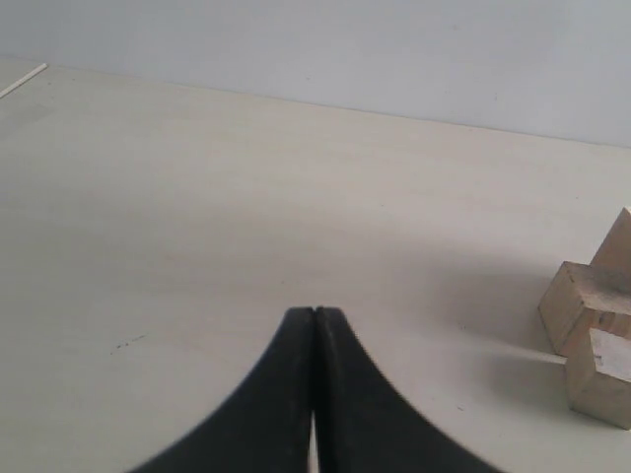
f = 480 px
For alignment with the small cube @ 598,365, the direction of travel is right.
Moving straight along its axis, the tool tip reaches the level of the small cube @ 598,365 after 5.8 in.
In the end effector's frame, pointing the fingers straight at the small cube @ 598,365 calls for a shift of 6.8 in to the right and 4.7 in down.
